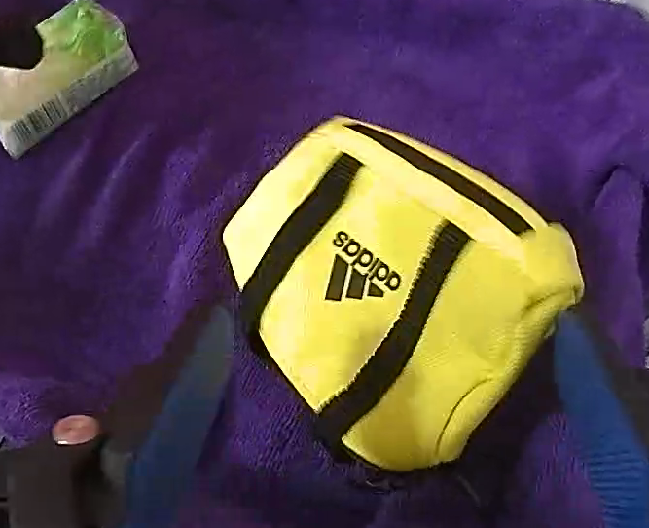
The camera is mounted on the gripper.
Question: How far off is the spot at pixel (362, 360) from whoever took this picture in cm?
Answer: 15.1

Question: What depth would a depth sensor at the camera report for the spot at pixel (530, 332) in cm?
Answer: 13.1

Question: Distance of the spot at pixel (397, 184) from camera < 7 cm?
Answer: No.

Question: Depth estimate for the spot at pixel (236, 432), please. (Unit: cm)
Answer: 16.9

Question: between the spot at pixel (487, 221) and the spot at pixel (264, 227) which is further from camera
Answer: spot at pixel (264, 227)

